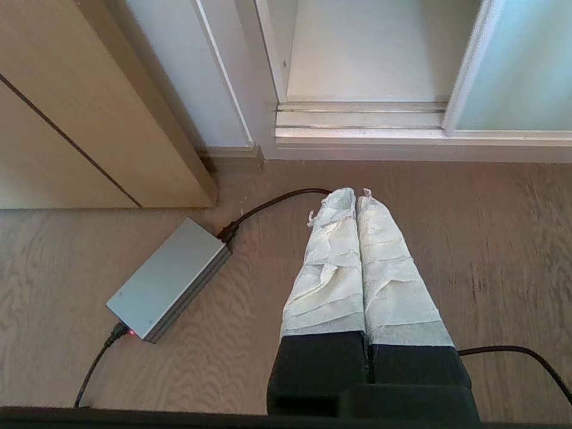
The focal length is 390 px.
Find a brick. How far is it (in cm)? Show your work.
Position in the image: (168, 280)
Edges: (126, 327), (210, 233)
Size in the image = √((210 - 126)² + (327 - 233)²) = 126 px
Actual size ≈ 21.4 cm
Depth = focal length × actual size / size in the image = 390 × 21.4 / 126 = 66.2 cm
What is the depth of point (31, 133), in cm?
56.2
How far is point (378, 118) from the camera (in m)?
0.808
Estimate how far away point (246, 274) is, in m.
0.757
